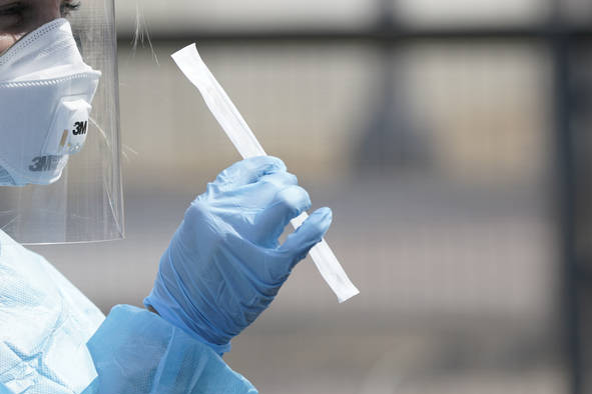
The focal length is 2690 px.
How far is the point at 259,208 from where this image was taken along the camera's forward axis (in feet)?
11.9

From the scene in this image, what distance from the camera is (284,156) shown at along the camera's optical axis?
9647mm

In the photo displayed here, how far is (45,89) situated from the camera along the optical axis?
3.90m

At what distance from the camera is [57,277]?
450 centimetres

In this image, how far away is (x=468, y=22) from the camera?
937cm

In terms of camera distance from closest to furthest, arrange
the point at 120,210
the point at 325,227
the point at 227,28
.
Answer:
the point at 325,227
the point at 120,210
the point at 227,28

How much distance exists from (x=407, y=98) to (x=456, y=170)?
38 cm

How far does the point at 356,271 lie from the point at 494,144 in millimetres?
687

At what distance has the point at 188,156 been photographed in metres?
9.57

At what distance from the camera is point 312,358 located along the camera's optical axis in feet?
32.4

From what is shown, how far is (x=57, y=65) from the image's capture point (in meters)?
3.93

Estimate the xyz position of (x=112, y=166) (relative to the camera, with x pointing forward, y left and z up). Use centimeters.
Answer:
(425, 29, 5)

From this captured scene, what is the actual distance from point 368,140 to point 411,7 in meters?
9.28

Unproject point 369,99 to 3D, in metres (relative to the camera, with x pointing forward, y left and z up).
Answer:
(9.39, -0.26, 0.34)

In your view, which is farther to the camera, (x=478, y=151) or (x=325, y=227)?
(x=478, y=151)

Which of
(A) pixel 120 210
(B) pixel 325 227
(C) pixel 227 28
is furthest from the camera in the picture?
(C) pixel 227 28

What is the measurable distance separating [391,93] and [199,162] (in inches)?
29.4

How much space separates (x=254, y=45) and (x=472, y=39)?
2.49 feet

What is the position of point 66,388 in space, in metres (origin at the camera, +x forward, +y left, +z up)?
(3.91, 0.33, -0.28)

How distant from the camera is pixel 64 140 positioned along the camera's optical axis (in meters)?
3.98

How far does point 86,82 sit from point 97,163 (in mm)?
247

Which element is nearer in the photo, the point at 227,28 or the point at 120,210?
the point at 120,210
